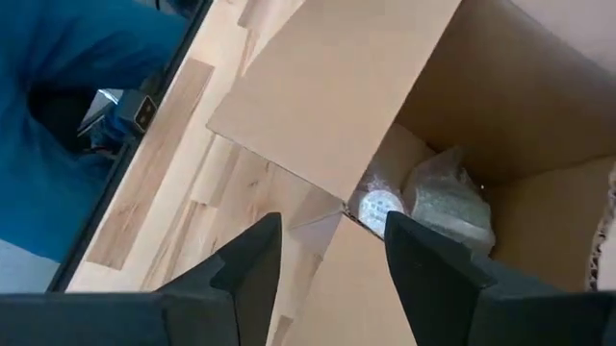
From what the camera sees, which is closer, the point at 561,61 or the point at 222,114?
the point at 222,114

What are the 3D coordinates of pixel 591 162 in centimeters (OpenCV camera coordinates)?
(35.4, -1.4, 38.4)

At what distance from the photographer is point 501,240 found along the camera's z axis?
0.47 m

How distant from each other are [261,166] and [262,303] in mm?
411

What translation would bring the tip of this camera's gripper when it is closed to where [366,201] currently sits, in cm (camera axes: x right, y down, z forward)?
(6.2, 1.5, 27.5)

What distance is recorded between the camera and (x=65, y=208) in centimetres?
49.0

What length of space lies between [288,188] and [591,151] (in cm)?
39.2

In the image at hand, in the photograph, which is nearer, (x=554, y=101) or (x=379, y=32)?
(x=379, y=32)

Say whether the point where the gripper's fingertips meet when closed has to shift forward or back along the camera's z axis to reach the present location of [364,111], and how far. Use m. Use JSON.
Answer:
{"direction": "forward", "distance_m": 0.133}

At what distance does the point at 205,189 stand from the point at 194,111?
0.411ft

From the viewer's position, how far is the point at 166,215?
434 millimetres

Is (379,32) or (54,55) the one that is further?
(54,55)

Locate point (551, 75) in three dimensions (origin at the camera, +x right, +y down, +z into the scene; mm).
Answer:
(257, -104, 324)

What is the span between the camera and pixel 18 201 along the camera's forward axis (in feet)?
1.54

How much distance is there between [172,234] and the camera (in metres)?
0.43

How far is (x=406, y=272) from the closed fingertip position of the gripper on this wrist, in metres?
0.03

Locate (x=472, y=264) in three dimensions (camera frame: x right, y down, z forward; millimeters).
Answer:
(36, 20, 68)

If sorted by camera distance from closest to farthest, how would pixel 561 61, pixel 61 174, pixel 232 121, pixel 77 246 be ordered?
pixel 232 121 → pixel 561 61 → pixel 77 246 → pixel 61 174

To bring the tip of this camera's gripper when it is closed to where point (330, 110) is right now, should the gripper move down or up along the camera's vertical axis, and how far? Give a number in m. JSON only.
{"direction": "up", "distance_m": 0.068}

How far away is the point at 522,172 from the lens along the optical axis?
1.549 feet

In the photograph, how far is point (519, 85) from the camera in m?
0.35

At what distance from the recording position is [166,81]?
1.578 feet

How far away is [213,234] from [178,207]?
63mm

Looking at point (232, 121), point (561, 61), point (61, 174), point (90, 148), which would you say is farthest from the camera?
point (90, 148)

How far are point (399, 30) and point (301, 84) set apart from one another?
0.324ft

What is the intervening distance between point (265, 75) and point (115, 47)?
1.609 feet

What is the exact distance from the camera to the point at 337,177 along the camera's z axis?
22.6cm
